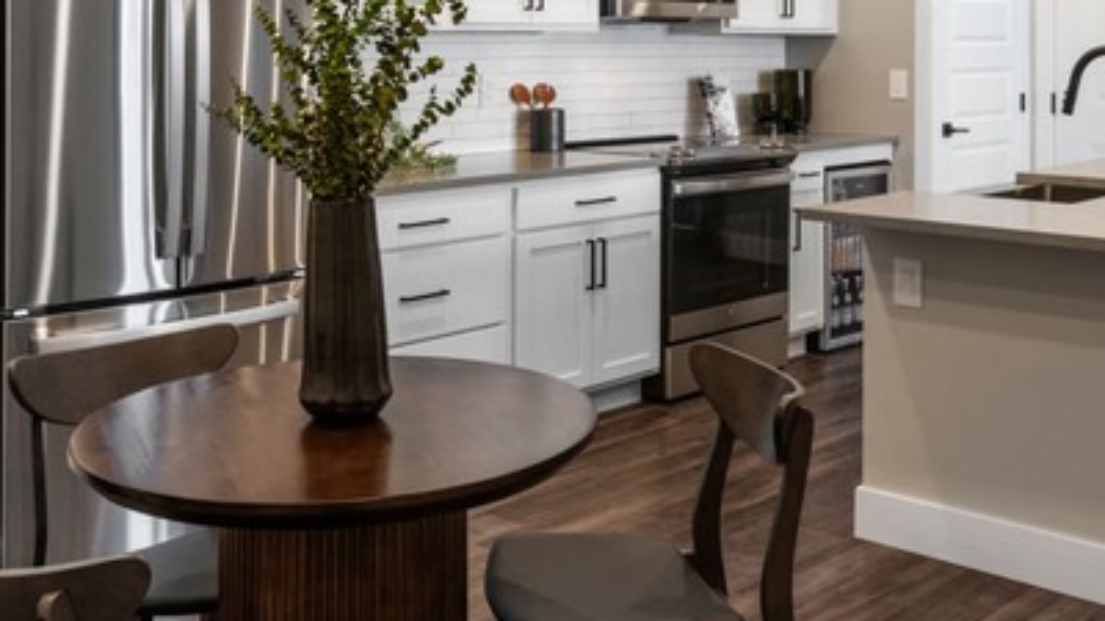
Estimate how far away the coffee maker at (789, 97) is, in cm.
649.2
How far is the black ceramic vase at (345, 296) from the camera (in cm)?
204.7
